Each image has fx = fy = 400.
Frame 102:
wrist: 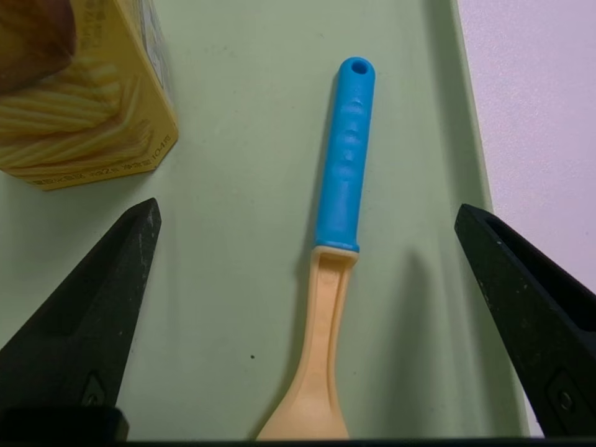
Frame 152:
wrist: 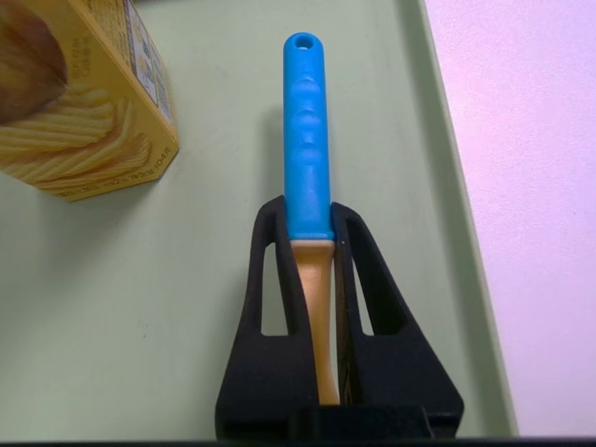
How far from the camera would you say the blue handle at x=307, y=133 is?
14.8 cm.
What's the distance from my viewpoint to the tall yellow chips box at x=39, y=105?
9.5 cm.
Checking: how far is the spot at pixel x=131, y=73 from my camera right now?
11.5 cm.
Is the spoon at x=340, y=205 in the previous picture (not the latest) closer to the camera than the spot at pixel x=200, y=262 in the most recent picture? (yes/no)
Yes.
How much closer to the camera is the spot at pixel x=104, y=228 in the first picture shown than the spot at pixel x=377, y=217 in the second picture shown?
2.3 cm.
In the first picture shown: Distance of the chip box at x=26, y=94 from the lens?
7.8 cm.
